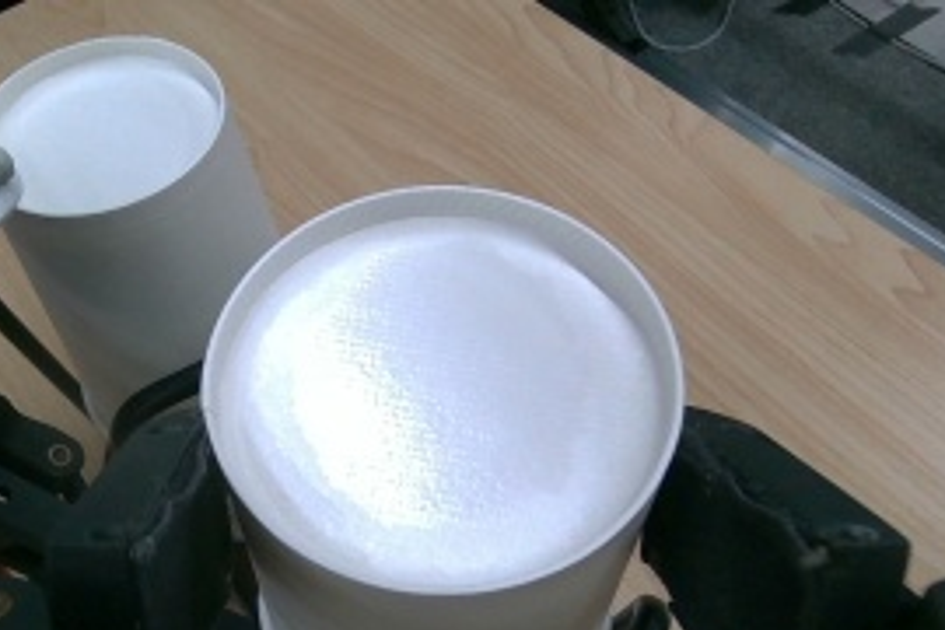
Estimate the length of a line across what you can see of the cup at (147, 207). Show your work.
Physical span ≈ 5.4 cm
Opposite edges: (24, 266), (249, 160)
Apparent span = √((249 - 24)² + (266 - 160)²) = 249 px
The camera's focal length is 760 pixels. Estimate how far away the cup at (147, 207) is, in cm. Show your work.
Distance from the camera = focal length × physical span / apparent span = 760 × 5.4 / 249 = 16.5 cm
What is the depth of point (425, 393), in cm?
8.9
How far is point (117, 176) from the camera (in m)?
0.16
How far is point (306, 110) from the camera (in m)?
0.40
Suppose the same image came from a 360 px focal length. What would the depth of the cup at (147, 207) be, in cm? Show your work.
Distance from the camera = focal length × physical span / apparent span = 360 × 5.4 / 249 = 7.8 cm
